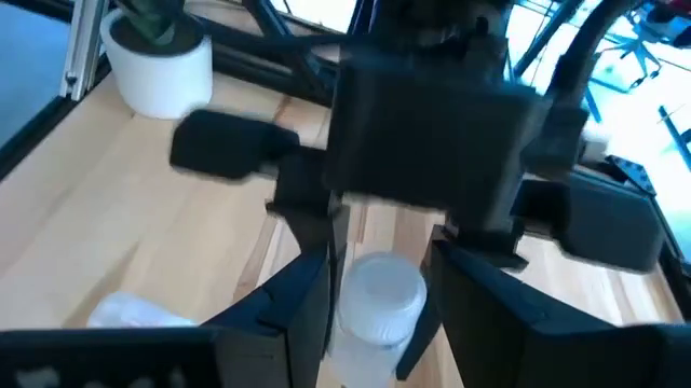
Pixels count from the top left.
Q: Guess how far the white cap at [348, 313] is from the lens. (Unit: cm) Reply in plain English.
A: It's about 12.9 centimeters away.
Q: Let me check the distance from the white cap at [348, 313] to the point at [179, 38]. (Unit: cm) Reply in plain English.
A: Estimated: 34.2 centimeters.
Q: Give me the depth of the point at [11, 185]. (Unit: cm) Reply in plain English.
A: Roughly 29.3 centimeters.
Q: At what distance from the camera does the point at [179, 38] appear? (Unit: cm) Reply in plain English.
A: 34.7 centimeters from the camera.
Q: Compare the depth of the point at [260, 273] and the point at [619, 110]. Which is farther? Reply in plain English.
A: The point at [619, 110] lies farther out.
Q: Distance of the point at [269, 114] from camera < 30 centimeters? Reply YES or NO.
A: NO
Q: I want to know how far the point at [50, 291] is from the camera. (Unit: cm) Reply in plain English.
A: Depth: 25.8 centimeters.
